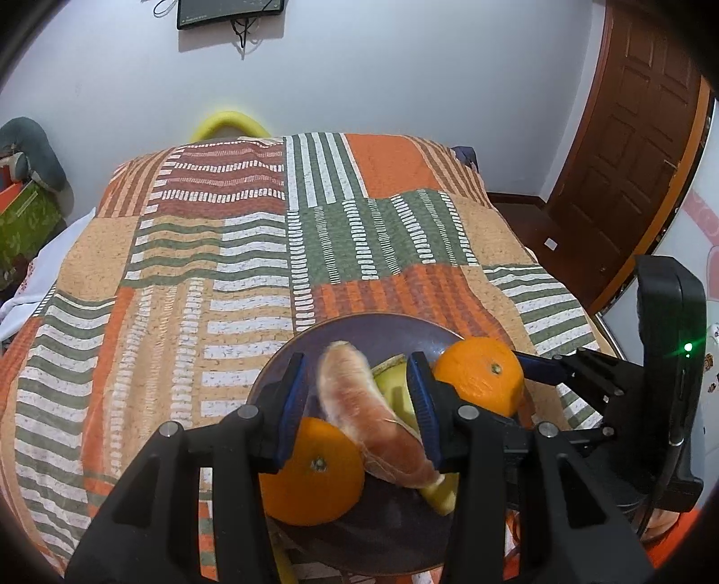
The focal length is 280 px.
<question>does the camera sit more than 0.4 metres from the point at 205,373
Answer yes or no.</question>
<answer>No.</answer>
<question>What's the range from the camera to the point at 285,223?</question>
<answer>About 0.312 metres.</answer>
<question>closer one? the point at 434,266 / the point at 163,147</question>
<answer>The point at 434,266.</answer>
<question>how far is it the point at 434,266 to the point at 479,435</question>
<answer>About 0.227 metres.</answer>
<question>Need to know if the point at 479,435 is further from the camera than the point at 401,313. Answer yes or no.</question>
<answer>No.</answer>
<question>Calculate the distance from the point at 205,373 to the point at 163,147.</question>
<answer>About 1.177 metres.</answer>
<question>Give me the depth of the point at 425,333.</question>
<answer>About 0.215 metres.</answer>
